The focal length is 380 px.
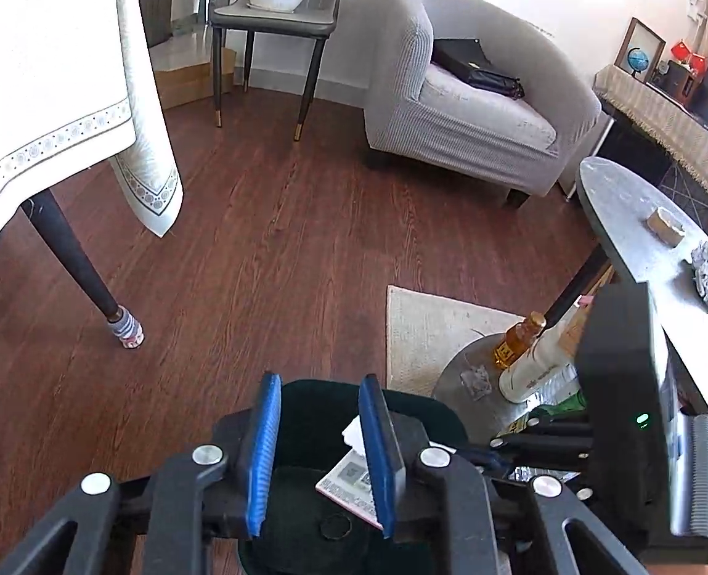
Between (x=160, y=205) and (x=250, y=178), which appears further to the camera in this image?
(x=250, y=178)

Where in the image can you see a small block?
(663,225)

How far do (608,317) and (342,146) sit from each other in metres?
1.30

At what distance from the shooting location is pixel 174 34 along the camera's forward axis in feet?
6.81

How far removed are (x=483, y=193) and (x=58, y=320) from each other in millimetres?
1376

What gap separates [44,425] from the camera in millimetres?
462

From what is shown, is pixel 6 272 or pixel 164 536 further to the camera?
pixel 6 272

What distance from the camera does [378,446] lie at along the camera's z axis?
89 millimetres

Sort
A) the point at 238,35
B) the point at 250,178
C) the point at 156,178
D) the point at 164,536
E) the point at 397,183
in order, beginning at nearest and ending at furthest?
the point at 164,536, the point at 156,178, the point at 250,178, the point at 397,183, the point at 238,35

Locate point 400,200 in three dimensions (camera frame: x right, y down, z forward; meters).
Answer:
(0.145, -0.267, 1.146)

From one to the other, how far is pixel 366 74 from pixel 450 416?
1.53m

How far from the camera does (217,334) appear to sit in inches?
27.18

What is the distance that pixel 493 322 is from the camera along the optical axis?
2.951ft

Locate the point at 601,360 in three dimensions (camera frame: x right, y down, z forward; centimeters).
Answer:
(7.3, 2.1, 9.2)

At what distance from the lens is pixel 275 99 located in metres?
1.47

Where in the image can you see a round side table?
[679,274]

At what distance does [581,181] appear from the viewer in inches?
11.92

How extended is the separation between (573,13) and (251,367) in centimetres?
186.2

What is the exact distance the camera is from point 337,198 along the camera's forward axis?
107.5 cm
